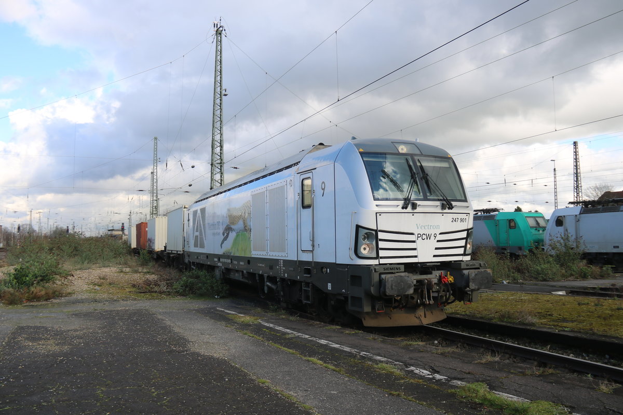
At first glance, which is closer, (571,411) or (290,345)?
(571,411)

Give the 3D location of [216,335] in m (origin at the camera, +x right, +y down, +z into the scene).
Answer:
(-1.59, 2.14, 7.60)

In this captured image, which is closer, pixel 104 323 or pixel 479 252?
pixel 104 323

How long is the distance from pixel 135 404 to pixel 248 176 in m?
9.60

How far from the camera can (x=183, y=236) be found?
22.0 m

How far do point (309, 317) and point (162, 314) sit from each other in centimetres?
326

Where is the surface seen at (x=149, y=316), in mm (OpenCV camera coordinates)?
(-3497, 2352, 9828)

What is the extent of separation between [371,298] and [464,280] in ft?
5.72

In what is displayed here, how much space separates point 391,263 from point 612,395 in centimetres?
351

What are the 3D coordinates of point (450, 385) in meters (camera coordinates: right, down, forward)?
(1.53, 1.97, 5.02)

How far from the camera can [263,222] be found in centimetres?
1155

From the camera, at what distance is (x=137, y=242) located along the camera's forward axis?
39719 millimetres

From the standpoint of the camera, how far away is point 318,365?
18.7ft

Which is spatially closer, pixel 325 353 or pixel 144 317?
pixel 325 353

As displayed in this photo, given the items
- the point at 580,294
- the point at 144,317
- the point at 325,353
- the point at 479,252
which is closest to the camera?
the point at 325,353

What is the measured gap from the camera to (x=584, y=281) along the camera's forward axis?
55.0 ft

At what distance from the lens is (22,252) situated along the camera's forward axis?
2267 cm

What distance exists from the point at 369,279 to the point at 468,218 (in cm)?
249

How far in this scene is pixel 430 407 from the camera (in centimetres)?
429

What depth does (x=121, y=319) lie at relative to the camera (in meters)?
9.36

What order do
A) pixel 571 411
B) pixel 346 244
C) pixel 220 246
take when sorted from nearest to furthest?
1. pixel 571 411
2. pixel 346 244
3. pixel 220 246

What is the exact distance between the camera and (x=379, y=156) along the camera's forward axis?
8039 millimetres

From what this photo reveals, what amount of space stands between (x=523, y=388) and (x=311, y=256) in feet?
15.3
